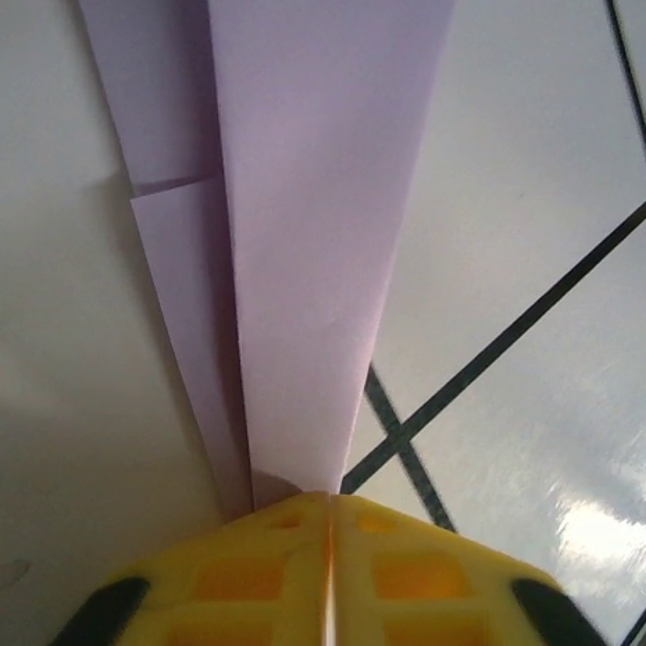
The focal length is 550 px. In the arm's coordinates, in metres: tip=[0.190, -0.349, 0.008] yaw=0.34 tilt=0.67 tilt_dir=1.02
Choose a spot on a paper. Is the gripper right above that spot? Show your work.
Paper: at (324, 68)
Where the gripper would land: (319, 517)
Error right in the image ~ -0.004 m
Error up in the image ~ 0.073 m
Image right, in the arm's axes = (cos(yaw), sin(yaw)) = (cos(0.34), sin(0.34)) = (0.943, 0.333)
Image up, in the arm's axes = (-sin(yaw), cos(yaw)) = (-0.333, 0.943)
Move = error right * image right + error up * image up = -0.004 * (0.943, 0.333) + 0.073 * (-0.333, 0.943) = (-0.028, 0.068) m
Target = tip + move = (0.190, -0.349) + (-0.028, 0.068) = (0.162, -0.281) m
Length of the move = sqrt((-0.028)**2 + 0.068**2) = 0.074 m
Lined up (within 0.02 m)? 0.074 >= 0.02, so no
